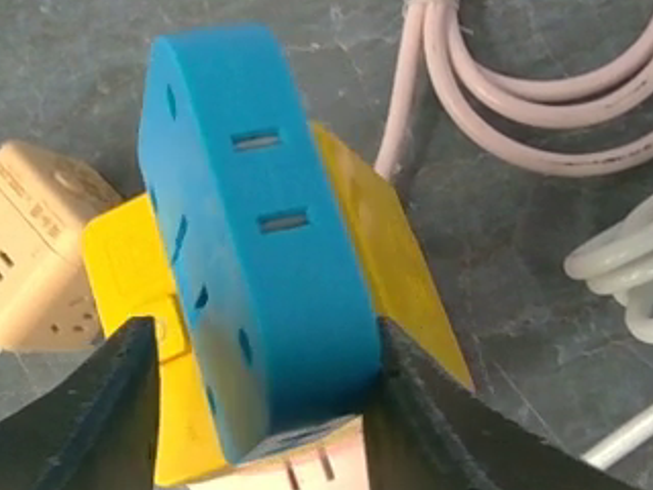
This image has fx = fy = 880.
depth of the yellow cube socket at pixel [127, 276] 17.6 cm
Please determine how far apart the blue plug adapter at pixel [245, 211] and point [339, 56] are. 22.1 cm
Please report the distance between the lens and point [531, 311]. 29.9 cm
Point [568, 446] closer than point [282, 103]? nope
